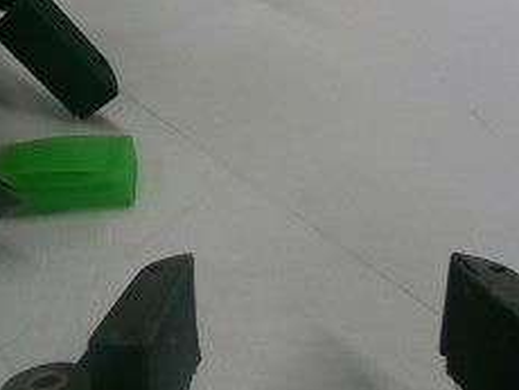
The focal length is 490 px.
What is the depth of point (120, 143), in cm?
16.1
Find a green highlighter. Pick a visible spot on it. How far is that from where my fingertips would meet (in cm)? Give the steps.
Where the fingertips would meet: at (315, 292), depth ~ 11.2 cm
Green highlighter: at (73, 172), depth ~ 15.3 cm
Forward = object depth - fingertip depth = 15.3 - 11.2 = 4.1 cm
Right of the fingertips ~ -7.3 cm
Down from the fingertips ~ -3.5 cm
Total distance = sqrt(forward**2 + right**2 + down**2) = sqrt(4.1**2 + (-7.3)**2 + (-3.5)**2) = 9.1 cm
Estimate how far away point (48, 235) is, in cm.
15.8
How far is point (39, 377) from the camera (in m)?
0.07
